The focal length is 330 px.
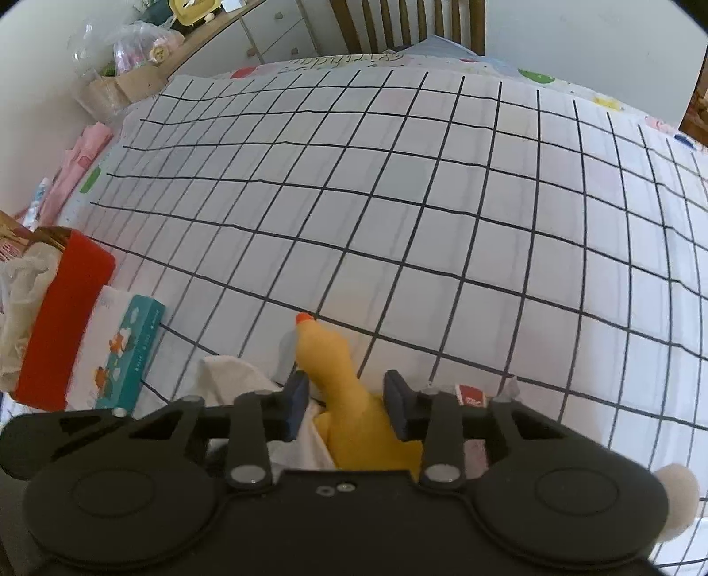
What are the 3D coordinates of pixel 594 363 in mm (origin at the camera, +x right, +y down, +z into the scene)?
(140, 34, 145)

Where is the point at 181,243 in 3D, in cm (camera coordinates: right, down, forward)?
(-14.4, -5.2, 26.0)

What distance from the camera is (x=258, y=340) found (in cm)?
20.3

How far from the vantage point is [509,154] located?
0.210 metres

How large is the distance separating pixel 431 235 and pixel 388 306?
5.4 centimetres

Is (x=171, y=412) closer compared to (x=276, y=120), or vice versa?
(x=171, y=412)

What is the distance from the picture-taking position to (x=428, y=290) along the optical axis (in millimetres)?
188

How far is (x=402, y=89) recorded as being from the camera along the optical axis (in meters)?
0.266

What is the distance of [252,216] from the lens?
9.73 inches

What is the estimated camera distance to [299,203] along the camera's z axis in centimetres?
23.9

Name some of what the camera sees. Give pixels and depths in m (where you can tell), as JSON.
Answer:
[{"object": "white-and-teal tissue pack", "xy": [124, 355], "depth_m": 0.203}, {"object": "red box", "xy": [62, 324]}, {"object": "checked sheet", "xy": [398, 200], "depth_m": 0.218}]

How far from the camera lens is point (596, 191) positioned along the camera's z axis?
7.14 inches

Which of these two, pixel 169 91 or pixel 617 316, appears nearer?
pixel 617 316

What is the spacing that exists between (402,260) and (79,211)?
489mm

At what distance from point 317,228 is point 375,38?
36.08 inches

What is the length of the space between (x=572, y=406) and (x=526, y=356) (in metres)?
0.040

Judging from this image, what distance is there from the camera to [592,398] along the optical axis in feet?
0.453

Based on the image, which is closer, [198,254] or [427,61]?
[198,254]
